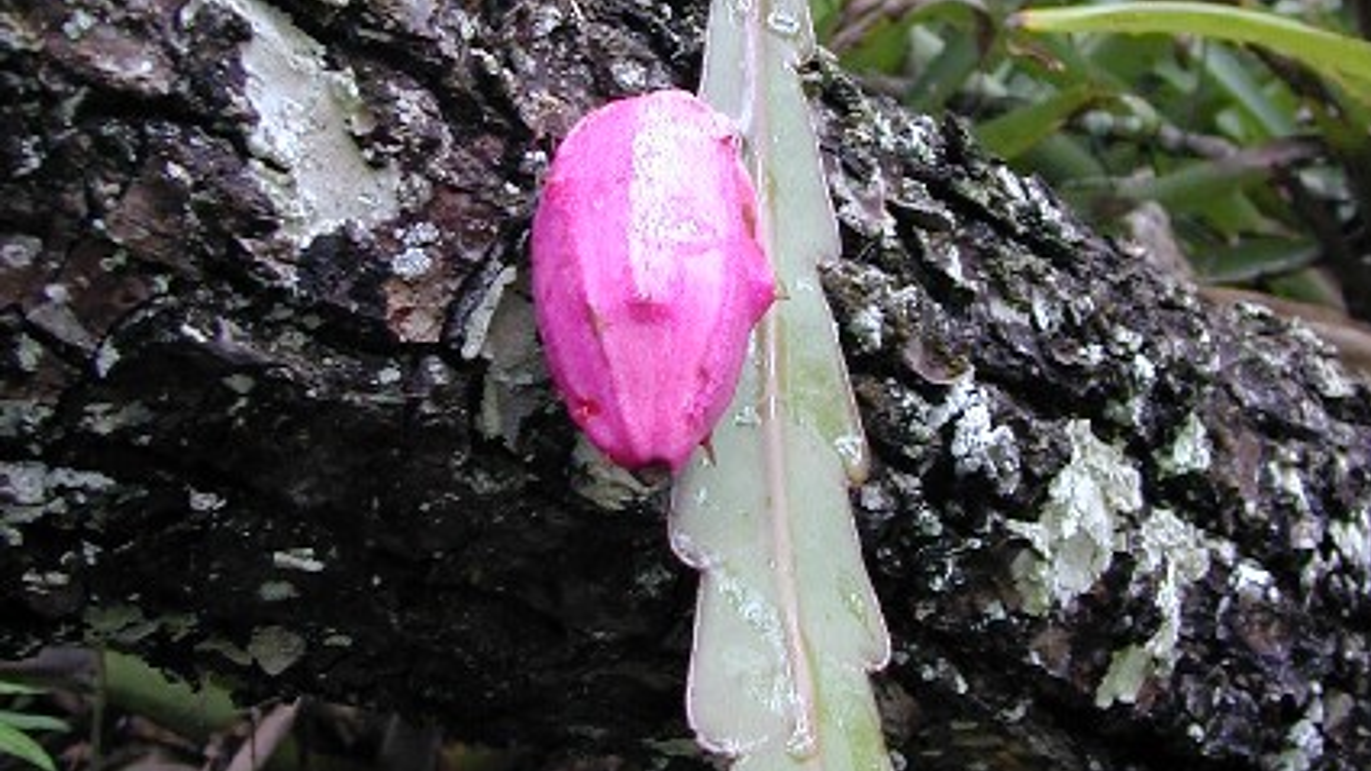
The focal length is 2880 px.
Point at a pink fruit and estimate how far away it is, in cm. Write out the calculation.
Location: (650, 275)
Endpoints: (643, 466), (653, 95)
Span in the image = sqrt((653 - 643)^2 + (466 - 95)^2) = 371 px
Actual span ≈ 7.1 cm
Distance = focal length * actual span / span in the image = 2880 * 7.1 / 371 = 55.1 cm
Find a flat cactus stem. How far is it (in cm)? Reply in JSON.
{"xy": [801, 459], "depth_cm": 57.8}
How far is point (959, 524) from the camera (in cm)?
67.7
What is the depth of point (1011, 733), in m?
0.73
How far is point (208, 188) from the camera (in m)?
0.55
